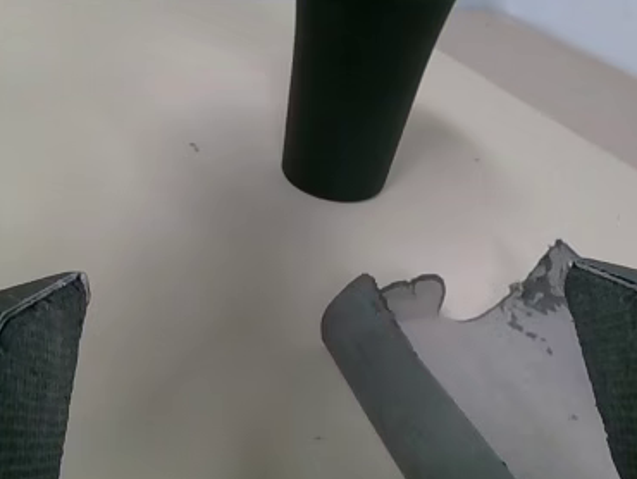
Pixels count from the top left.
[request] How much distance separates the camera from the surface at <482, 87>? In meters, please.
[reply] 0.565
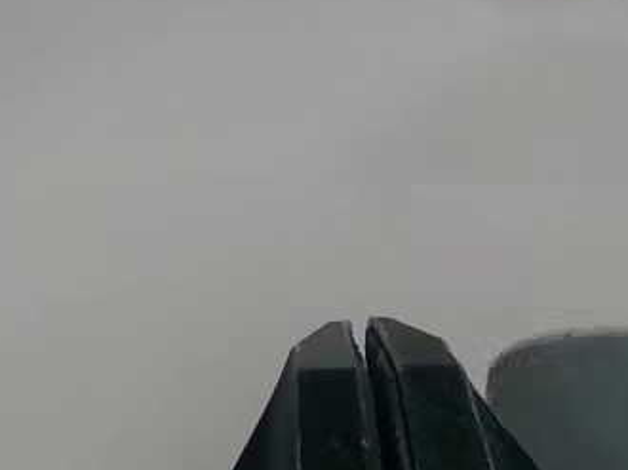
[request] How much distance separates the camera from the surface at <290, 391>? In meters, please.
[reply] 0.075
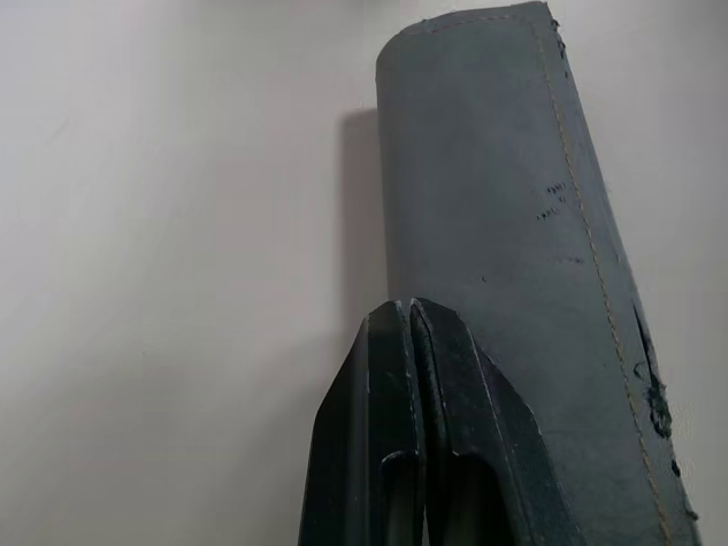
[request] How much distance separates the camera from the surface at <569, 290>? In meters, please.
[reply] 0.092
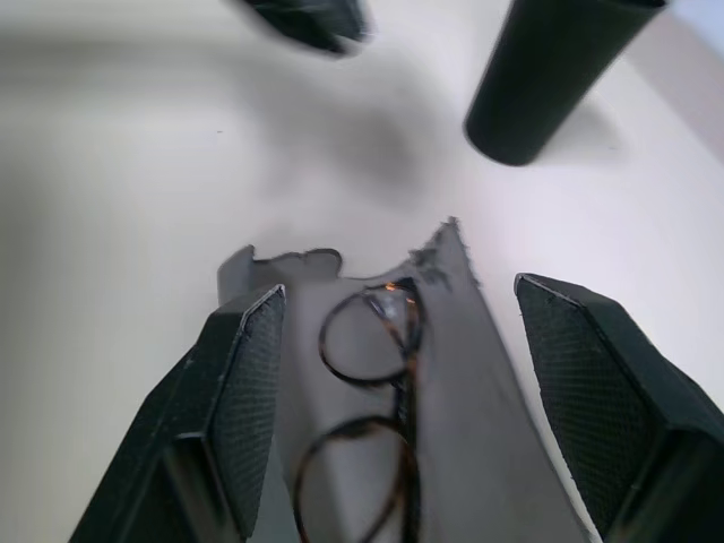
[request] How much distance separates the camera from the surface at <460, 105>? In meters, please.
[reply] 0.337
